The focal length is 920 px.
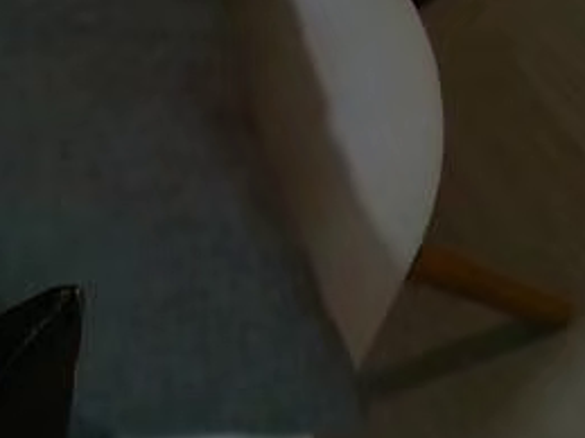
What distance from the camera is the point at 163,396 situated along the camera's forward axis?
30.2 centimetres

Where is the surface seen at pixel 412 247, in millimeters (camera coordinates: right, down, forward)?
(48, 11, 366)

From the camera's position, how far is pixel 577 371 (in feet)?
2.573

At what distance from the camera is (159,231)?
303mm

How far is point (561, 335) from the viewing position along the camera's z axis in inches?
31.49

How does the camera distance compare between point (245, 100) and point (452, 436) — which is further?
point (452, 436)

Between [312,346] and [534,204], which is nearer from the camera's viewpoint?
[312,346]

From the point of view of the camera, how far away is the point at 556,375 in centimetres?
79.1

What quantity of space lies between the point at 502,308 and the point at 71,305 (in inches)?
29.52

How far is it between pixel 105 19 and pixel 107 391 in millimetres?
140

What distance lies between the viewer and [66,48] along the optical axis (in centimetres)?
34.1

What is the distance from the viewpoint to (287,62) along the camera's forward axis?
15.72 inches

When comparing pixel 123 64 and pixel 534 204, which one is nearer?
pixel 123 64

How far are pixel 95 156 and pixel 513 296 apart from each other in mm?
572

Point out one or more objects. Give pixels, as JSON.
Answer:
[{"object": "wooden leg", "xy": [486, 287]}]

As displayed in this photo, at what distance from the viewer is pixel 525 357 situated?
31.73 inches

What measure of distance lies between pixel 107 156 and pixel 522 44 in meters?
0.673

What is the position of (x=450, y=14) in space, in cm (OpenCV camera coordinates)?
(16.4, -21.3, 94.8)
